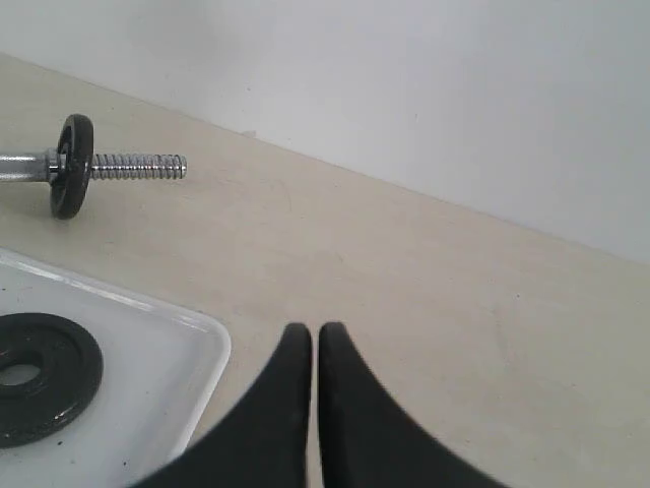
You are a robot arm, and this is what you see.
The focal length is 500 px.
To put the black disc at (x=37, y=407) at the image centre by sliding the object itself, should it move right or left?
right
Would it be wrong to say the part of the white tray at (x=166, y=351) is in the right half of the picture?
yes
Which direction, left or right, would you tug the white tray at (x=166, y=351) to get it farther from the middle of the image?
left
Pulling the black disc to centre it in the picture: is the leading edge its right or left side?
right
